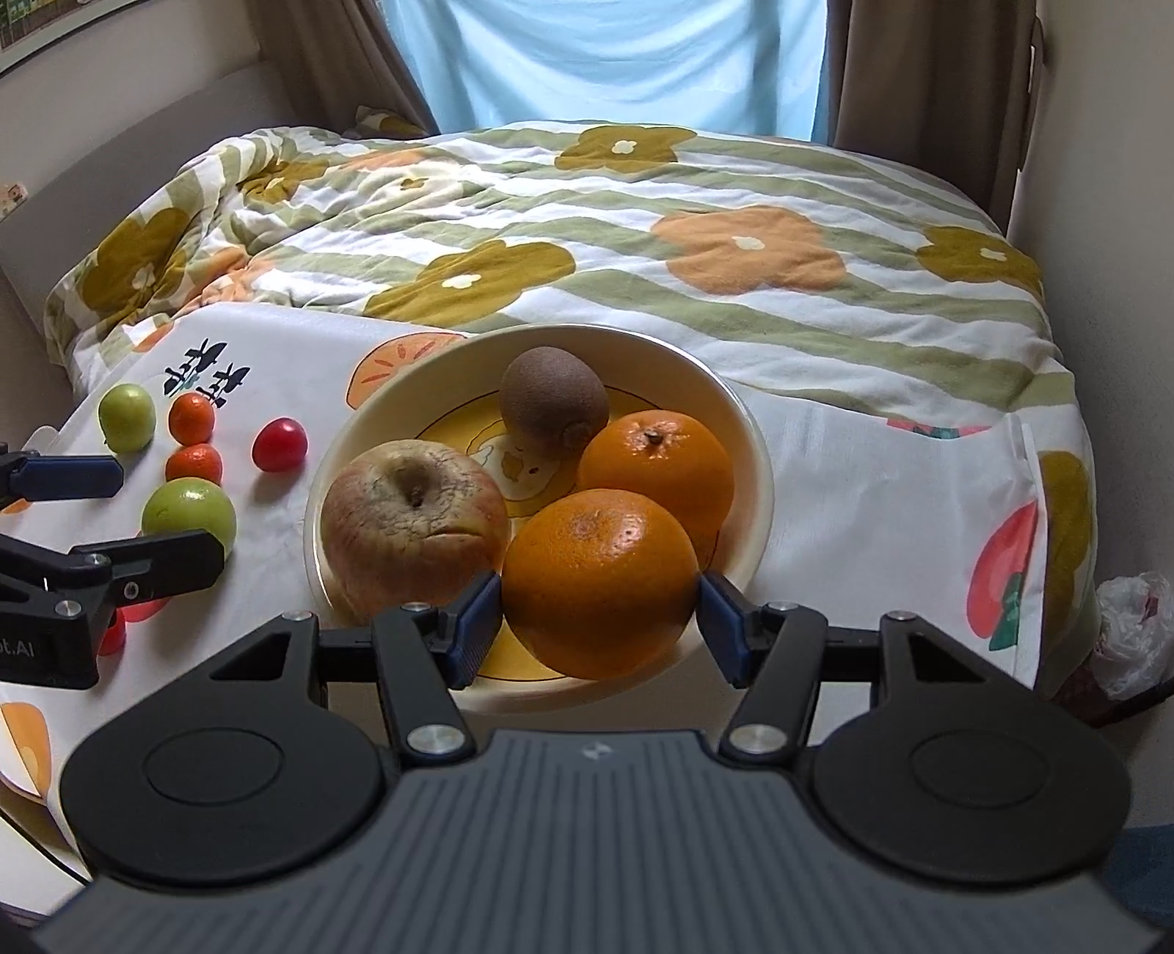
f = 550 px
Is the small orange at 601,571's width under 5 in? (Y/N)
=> Y
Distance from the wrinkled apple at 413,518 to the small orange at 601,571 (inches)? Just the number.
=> 3.2
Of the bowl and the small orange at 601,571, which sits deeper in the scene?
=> bowl
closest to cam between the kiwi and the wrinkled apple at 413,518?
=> wrinkled apple
